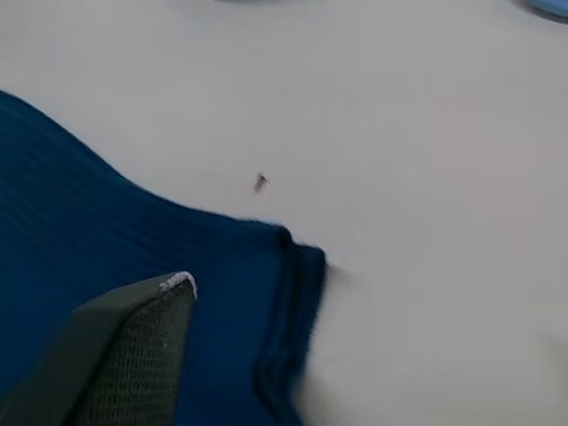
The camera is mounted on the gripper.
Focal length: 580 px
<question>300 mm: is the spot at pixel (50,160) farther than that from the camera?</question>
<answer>no</answer>
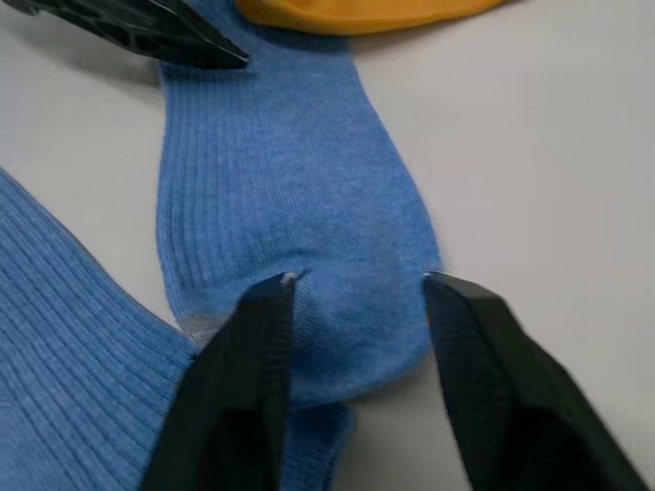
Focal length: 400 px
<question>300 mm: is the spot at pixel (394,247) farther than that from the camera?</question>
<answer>no</answer>
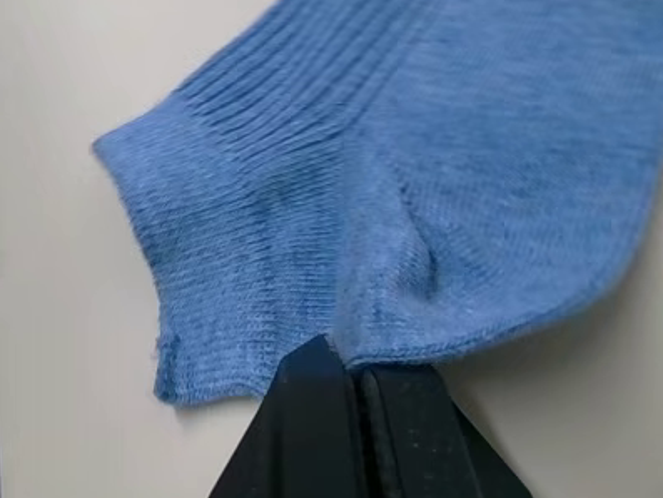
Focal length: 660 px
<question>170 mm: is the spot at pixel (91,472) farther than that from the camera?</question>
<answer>no</answer>
